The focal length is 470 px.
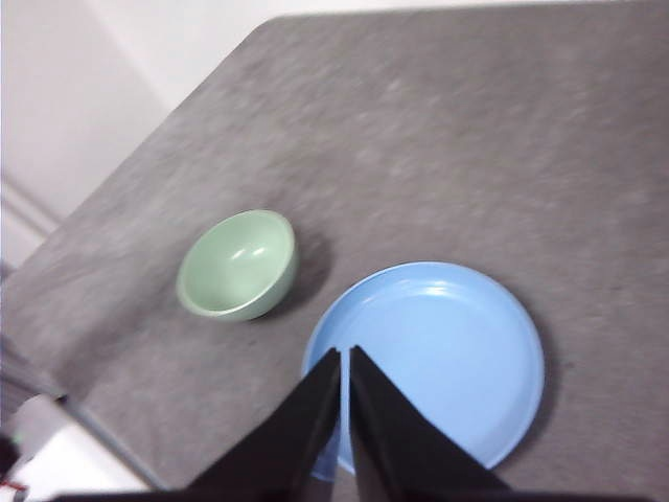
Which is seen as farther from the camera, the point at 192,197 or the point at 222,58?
the point at 222,58

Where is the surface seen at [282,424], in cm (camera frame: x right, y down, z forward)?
(-1.1, 3.1, 8.4)

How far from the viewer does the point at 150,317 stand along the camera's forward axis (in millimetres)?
575

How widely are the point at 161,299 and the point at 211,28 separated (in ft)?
2.297

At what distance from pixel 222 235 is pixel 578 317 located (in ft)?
1.301

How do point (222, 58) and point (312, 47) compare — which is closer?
point (312, 47)

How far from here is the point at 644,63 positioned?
539 millimetres

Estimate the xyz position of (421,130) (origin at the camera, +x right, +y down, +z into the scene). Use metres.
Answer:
(0.101, -0.153, 0.606)

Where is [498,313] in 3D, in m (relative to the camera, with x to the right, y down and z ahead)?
(0.134, 0.055, 0.409)

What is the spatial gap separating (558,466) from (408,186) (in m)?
0.325

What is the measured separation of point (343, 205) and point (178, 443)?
0.312 meters

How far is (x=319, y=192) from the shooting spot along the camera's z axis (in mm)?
605

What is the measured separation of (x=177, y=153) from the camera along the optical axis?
2.589 feet

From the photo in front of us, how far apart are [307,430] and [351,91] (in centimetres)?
69.1

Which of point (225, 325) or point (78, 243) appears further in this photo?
point (78, 243)

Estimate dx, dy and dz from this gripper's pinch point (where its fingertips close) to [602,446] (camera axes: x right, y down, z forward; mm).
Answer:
(183, 110, 212)

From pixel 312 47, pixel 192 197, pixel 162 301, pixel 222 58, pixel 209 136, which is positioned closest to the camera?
pixel 162 301

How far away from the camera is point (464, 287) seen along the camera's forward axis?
43.5cm

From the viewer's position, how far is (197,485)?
0.068 metres

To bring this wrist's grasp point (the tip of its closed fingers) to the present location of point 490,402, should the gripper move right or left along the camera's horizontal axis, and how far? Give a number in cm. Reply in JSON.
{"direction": "right", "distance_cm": 11.7}

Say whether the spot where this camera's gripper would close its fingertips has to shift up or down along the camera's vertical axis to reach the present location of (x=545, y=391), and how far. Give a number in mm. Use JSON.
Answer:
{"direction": "down", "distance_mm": 82}

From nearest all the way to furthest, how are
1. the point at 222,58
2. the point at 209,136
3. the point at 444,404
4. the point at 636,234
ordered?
1. the point at 444,404
2. the point at 636,234
3. the point at 209,136
4. the point at 222,58

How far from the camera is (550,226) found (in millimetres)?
456

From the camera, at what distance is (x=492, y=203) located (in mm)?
496

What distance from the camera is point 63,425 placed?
1.705 feet

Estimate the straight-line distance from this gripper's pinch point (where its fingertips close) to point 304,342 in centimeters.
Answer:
35.8
